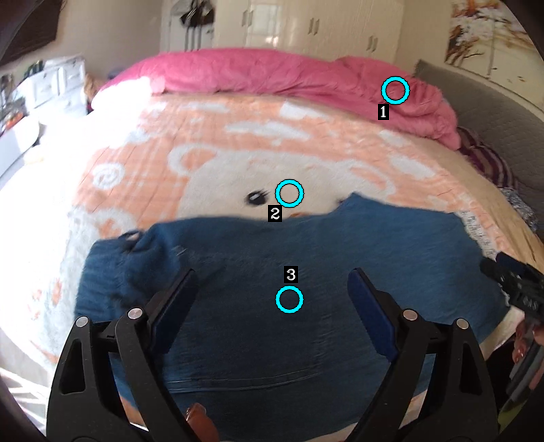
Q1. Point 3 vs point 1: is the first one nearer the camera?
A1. yes

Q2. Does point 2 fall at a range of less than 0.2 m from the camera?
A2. no

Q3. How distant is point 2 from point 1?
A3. Just about 0.801 m.

